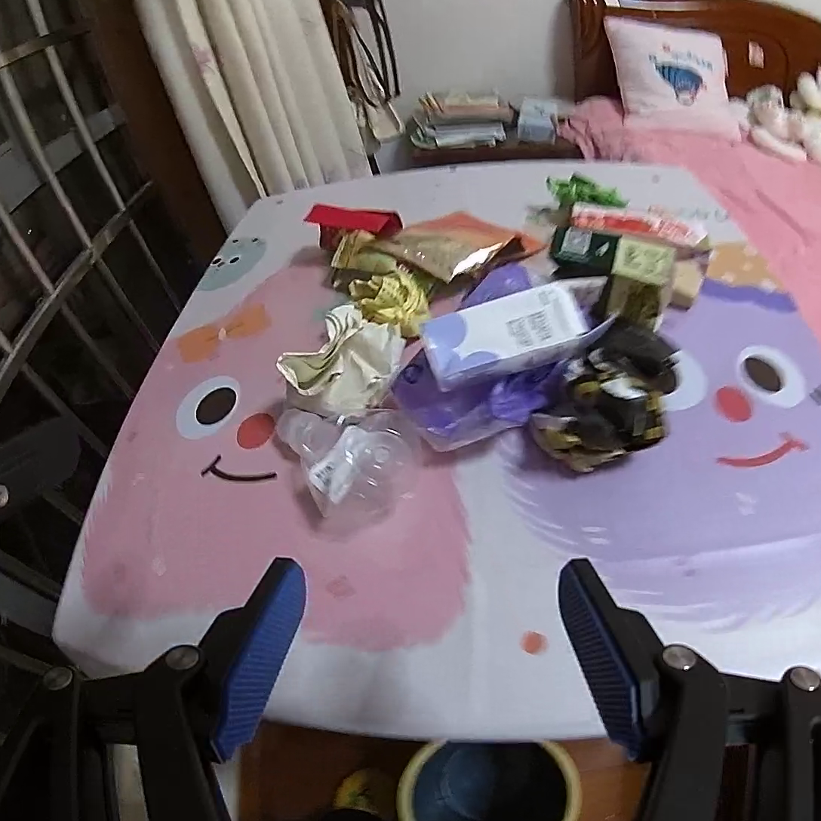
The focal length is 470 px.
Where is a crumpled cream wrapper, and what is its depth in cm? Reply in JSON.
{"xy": [345, 362], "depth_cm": 32.1}
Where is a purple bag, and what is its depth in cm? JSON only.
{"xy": [469, 411], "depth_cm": 28.6}
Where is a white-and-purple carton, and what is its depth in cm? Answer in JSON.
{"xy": [511, 332], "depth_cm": 26.2}
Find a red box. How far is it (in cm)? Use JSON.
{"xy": [352, 222], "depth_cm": 43.9}
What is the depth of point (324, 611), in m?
0.269
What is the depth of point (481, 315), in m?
0.261
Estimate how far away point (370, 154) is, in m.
1.098
